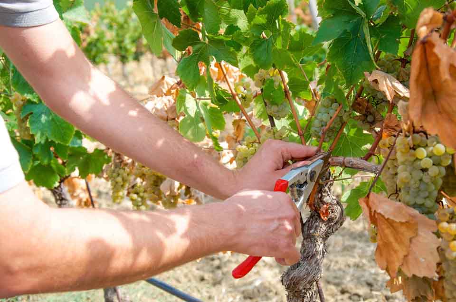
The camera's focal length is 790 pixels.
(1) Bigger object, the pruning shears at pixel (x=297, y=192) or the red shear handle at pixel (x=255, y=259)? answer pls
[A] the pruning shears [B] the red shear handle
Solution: A
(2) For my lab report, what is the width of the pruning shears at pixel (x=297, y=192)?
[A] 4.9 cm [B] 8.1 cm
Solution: A
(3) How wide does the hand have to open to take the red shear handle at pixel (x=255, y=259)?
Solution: 1.7 cm
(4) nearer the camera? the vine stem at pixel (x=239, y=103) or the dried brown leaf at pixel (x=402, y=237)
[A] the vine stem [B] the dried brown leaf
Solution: B
